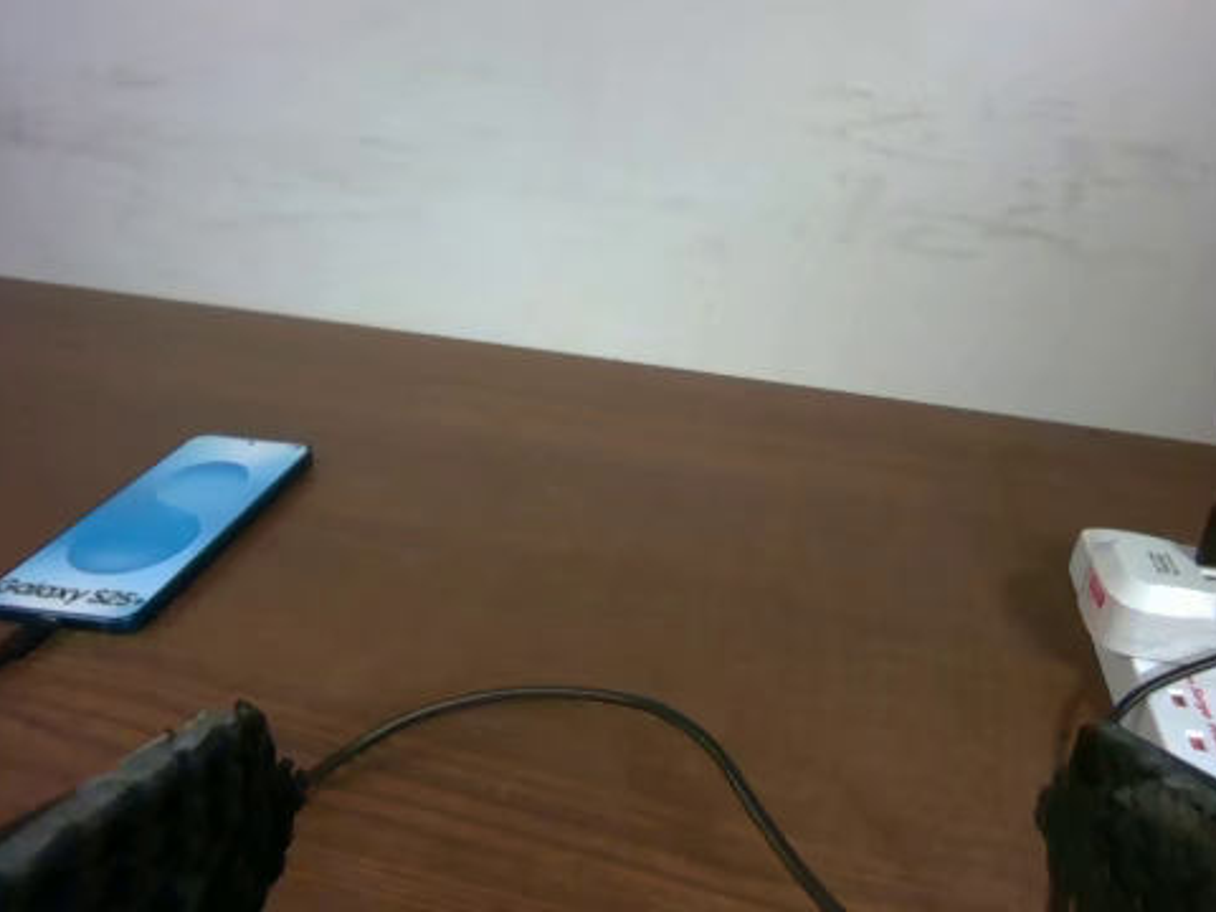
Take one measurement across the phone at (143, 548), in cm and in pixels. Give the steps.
Physical size ≈ 15.3 cm
Edge pixels: (46, 620), (287, 444)
Size in pixels = √((287 − 46)² + (620 − 444)²) = 298 px
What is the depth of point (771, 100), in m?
0.54
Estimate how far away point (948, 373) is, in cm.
60.3
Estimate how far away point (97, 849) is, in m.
0.07
